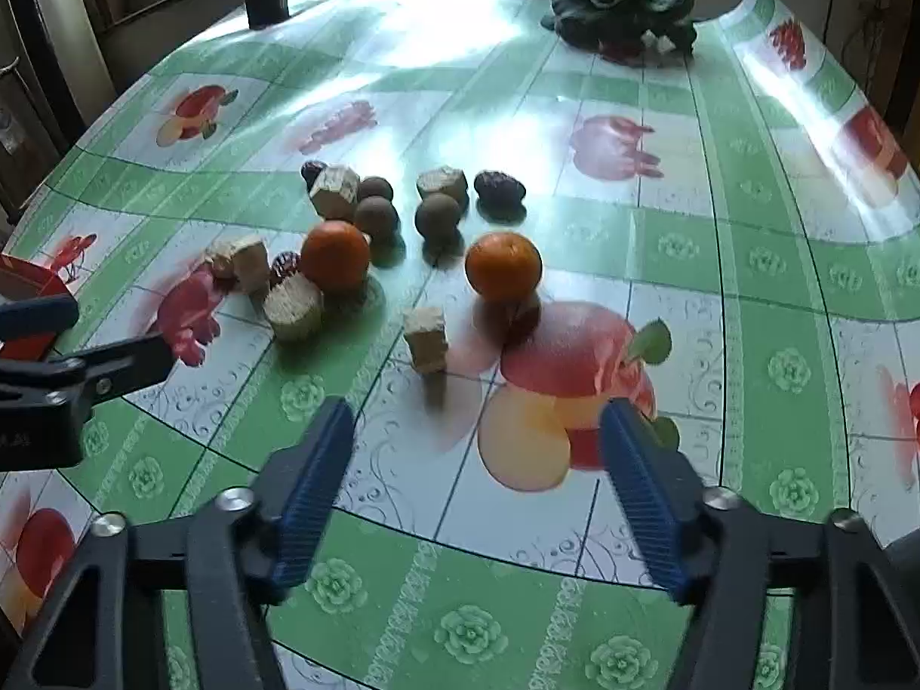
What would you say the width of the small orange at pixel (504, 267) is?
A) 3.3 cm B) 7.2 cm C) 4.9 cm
A)
